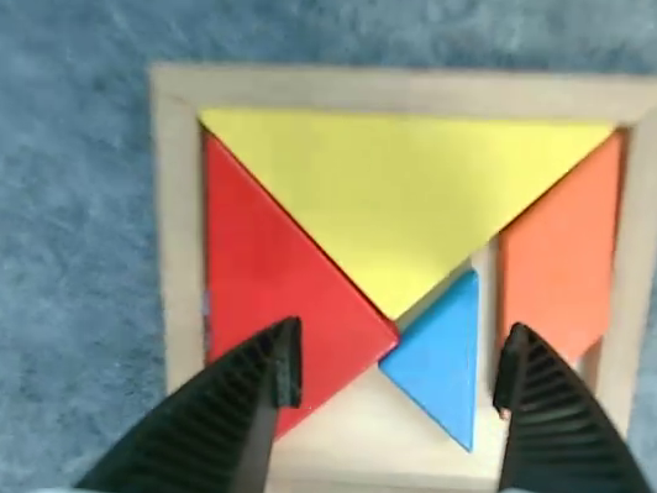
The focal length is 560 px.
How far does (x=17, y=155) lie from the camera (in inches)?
5.84

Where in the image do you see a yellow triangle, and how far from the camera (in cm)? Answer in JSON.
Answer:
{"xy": [399, 188], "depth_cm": 13.1}

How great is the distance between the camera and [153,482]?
0.263ft

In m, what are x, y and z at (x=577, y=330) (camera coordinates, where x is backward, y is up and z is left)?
(-0.136, -0.021, -0.061)

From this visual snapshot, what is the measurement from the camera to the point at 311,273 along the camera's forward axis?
138 mm

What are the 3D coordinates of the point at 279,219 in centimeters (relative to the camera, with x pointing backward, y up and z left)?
(-13.6, 0.7, 1.2)

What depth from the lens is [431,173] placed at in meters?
0.129

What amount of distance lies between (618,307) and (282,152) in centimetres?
9.0

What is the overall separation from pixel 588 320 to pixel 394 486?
0.069 metres

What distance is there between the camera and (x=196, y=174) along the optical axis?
0.137 m

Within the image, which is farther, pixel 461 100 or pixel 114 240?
pixel 114 240

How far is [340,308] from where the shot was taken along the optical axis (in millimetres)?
139

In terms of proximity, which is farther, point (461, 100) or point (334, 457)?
point (334, 457)

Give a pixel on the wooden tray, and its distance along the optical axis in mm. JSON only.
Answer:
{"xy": [405, 85], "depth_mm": 126}

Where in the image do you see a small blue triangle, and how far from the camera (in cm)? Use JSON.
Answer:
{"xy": [442, 361], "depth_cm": 14.0}

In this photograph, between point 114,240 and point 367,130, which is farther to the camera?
point 114,240

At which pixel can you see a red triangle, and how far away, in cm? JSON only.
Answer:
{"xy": [271, 293], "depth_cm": 14.0}

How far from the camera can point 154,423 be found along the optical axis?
9.0 centimetres

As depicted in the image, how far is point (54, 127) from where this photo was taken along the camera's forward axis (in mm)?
146

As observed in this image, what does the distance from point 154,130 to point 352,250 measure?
56mm

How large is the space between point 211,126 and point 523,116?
73 millimetres
